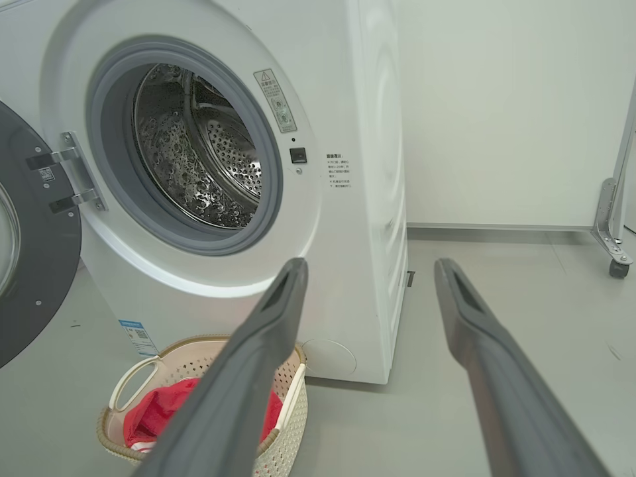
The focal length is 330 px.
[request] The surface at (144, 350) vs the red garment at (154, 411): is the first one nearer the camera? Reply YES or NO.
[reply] NO
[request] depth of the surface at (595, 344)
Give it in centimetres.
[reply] roughly 62.2 centimetres
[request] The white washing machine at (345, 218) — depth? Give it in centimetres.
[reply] roughly 46.5 centimetres
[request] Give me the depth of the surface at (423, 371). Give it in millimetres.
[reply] roughly 654 millimetres
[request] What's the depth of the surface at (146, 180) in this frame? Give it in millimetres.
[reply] roughly 642 millimetres
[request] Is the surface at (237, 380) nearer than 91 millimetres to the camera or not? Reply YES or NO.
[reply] YES
